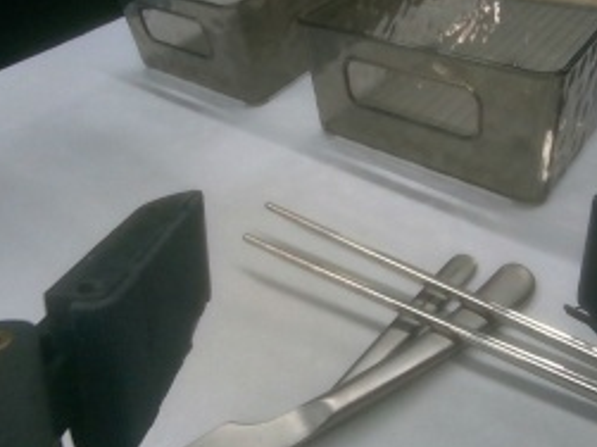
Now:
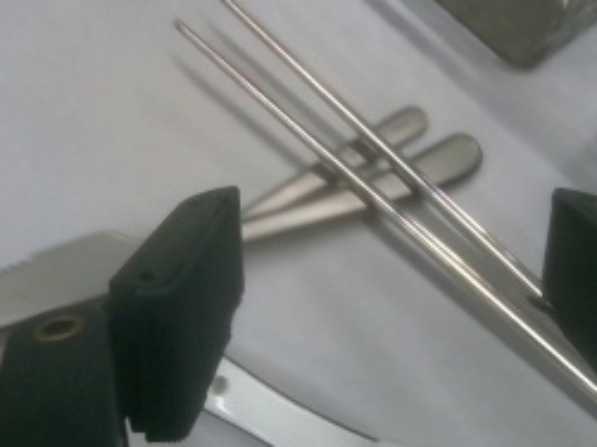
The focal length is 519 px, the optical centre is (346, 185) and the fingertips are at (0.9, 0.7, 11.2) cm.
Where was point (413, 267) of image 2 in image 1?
[516, 386]
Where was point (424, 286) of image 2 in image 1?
[533, 404]
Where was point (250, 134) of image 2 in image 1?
[328, 311]
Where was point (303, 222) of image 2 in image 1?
[402, 372]
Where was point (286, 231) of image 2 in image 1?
[390, 386]
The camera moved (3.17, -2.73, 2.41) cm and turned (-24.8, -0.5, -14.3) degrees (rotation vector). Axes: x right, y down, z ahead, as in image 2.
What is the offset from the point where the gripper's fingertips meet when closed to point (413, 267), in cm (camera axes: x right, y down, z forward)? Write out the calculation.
Same point in image 1: (516, 386)
Lens distortion: small
Corrected for the turn = (516, 386) rotated by (24.8, 0.5, 14.3) degrees = (483, 187)
Parallax in y = 187 - 267 = -80 px
Pixels from centre = 187 - 185 = 2 px
Depth = (focal length · move down - pixels from centre · move ahead) / parallax = (519 · (-2.73) - 2 · 2.41) / (-80) = (-1416.87 - 4.82) / (-80) = -1421.69 / (-80) = 17.8 cm
Right of the camera = (x - centre x) · depth / focal length = (413 - 346) · 17.8 / 519 = 2.3 cm
Down from the camera = (y - centre y) · depth / focal length = (267 - 185) · 17.8 / 519 = 2.8 cm
Offset = (right, down, depth) - fingertips = (2.3, 2.8, 17.8) - (0.9, 0.7, 11.2) = (1.4, 2.1, 6.6) cm
If I closed now, would that point be between the fingertips? no
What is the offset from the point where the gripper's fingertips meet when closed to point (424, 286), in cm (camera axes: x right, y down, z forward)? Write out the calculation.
Same point in image 1: (533, 404)
Lens distortion: small
Corrected for the turn = (533, 404) rotated by (24.8, 0.5, 14.3) degrees = (492, 205)
Parallax in y = 205 - 286 = -81 px
Pixels from centre = 205 - 185 = 20 px
Depth = (focal length · move down - pixels from centre · move ahead) / parallax = (519 · (-2.73) - 20 · 2.41) / (-81) = (-1416.87 - 48.2) / (-81) = -1465.07 / (-81) = 18.1 cm
Right of the camera = (x - centre x) · depth / focal length = (424 - 346) · 18.1 / 519 = 2.7 cm
Down from the camera = (y - centre y) · depth / focal length = (286 - 185) · 18.1 / 519 = 3.5 cm
Offset = (right, down, depth) - fingertips = (2.7, 3.5, 18.1) - (0.9, 0.7, 11.2) = (1.8, 2.8, 6.9) cm
If I closed now, would that point be between the fingertips? no
